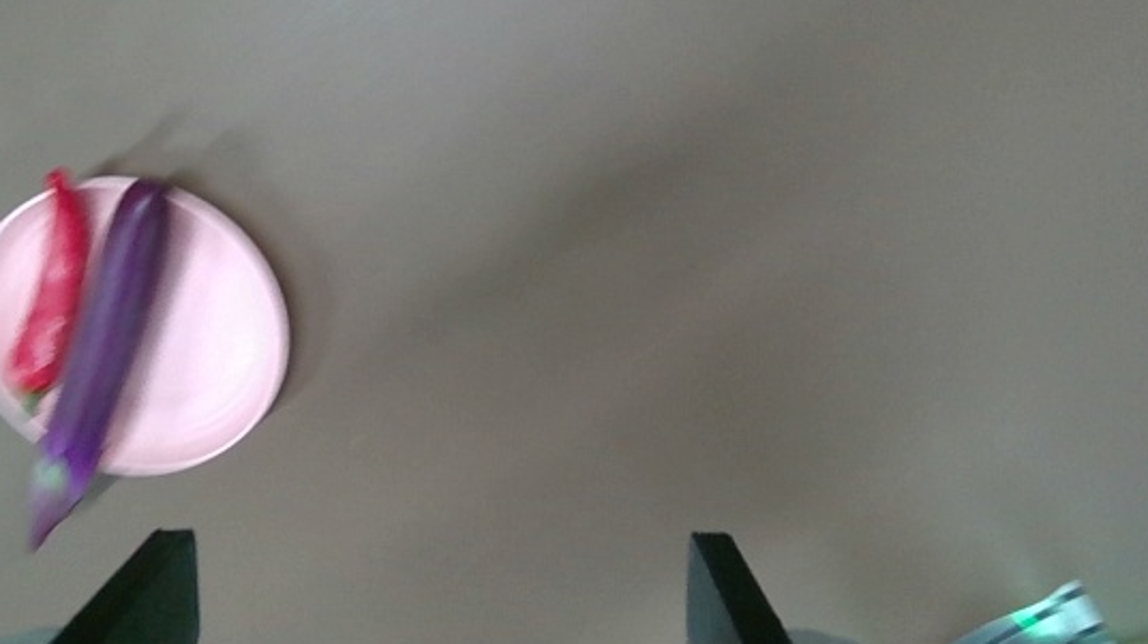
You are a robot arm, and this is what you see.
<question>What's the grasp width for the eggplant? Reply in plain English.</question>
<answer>The eggplant: about 1.4 inches.</answer>
